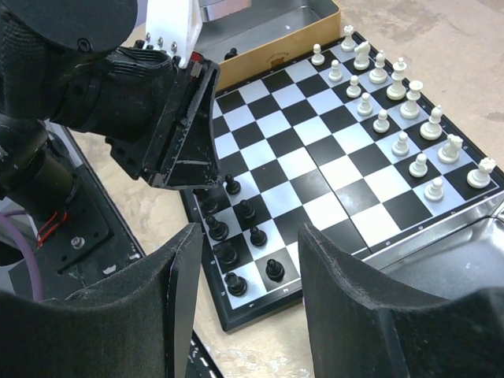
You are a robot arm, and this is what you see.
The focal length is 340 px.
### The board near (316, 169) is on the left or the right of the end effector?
Should be right.

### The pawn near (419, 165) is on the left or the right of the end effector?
Should be right.

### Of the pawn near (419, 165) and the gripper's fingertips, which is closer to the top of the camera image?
The pawn near (419, 165) is nearer the top of the camera image than the gripper's fingertips.

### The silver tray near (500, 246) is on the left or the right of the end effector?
Should be right.

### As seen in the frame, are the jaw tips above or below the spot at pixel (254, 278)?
In the frame, the jaw tips are above the spot at pixel (254, 278).

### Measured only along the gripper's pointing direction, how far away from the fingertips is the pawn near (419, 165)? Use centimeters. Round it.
About 13 cm along the axis.

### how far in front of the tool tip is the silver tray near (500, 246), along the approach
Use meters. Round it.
0.06 m more.

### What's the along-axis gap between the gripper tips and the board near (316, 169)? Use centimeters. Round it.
Around 15 cm forward.

